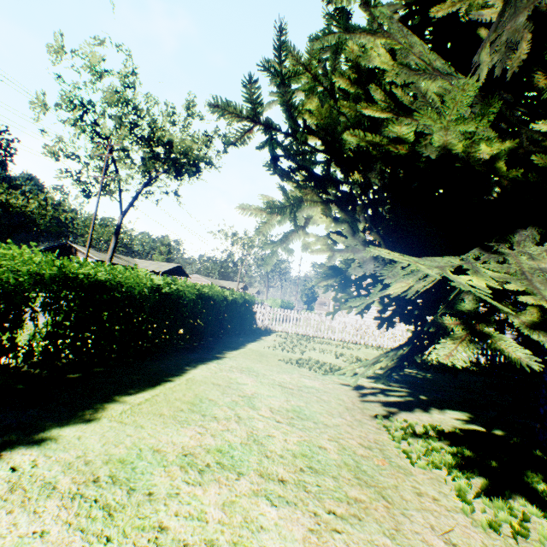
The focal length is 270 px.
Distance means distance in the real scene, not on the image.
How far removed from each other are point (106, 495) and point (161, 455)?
0.61 meters

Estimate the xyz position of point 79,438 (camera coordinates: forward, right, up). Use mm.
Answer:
(2684, -1908, -1614)

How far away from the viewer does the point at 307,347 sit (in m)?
10.9

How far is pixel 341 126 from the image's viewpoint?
3.54 meters

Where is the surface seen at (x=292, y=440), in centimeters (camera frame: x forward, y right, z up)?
(322, 23, -197)

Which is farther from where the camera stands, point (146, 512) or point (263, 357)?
point (263, 357)

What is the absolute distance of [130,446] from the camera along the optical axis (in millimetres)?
2660

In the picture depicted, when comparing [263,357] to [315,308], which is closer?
[263,357]

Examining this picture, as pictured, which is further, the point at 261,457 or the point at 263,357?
the point at 263,357

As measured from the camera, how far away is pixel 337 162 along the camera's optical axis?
3.83m

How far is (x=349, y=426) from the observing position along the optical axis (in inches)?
152

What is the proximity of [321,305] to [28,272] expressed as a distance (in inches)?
2651

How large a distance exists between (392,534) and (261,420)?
1939 millimetres

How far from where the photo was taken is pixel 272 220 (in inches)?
216

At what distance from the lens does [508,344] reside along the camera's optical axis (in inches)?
79.0

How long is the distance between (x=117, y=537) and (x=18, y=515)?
0.67 metres

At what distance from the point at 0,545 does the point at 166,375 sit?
136 inches

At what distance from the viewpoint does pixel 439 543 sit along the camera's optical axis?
2.00m

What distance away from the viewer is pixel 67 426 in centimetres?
285

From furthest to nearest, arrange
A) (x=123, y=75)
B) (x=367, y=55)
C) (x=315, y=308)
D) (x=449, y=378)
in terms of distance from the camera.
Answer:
(x=315, y=308)
(x=123, y=75)
(x=449, y=378)
(x=367, y=55)

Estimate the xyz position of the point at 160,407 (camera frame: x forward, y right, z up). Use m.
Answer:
(3.62, -1.50, -1.77)

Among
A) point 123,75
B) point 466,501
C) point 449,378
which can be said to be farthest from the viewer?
point 123,75

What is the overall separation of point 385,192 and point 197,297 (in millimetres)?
5488
